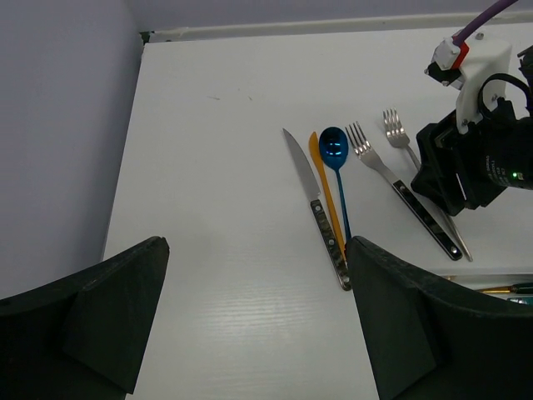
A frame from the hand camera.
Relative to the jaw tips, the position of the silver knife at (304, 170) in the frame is higher.
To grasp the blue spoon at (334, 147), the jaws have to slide right.
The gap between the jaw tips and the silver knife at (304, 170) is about 29.7 cm.
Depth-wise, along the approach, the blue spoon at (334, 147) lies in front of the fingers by 24.4 cm.
